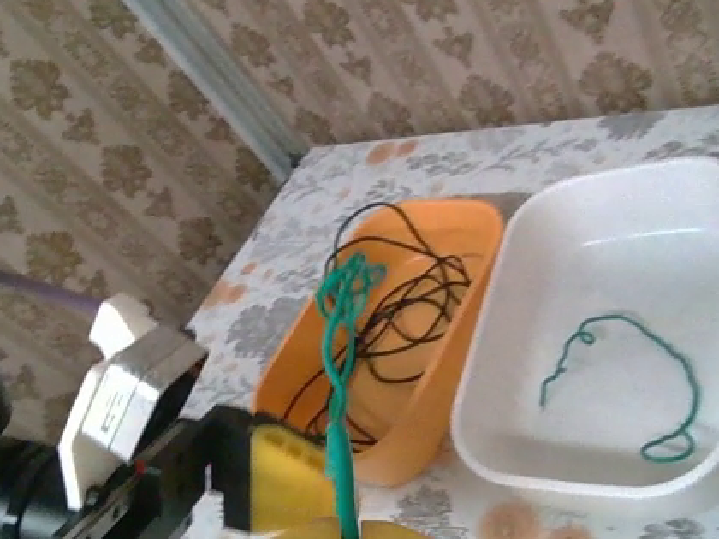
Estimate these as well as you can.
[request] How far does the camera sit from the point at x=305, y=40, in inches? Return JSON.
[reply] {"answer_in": 31.0}
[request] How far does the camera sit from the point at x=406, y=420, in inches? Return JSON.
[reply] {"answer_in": 17.5}
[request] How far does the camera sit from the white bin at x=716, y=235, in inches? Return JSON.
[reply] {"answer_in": 18.5}
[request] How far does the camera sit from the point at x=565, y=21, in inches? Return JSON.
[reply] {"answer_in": 23.4}
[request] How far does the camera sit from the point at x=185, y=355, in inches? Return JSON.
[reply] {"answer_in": 10.3}
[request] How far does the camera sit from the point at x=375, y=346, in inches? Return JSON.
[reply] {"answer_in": 23.5}
